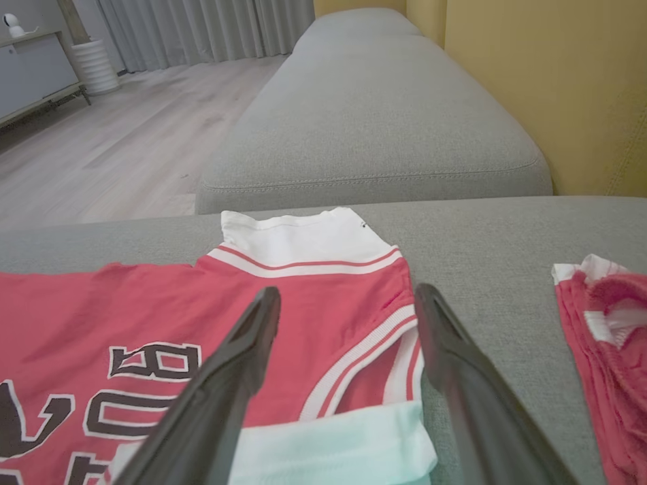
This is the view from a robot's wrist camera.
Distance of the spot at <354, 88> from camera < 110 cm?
Yes
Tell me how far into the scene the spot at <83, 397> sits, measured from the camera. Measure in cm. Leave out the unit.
18.8
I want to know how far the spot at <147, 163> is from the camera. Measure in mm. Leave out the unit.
1531
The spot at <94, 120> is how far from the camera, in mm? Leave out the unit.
2248
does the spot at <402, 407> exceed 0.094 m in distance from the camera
Yes
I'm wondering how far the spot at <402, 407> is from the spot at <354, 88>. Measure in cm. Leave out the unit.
68.1
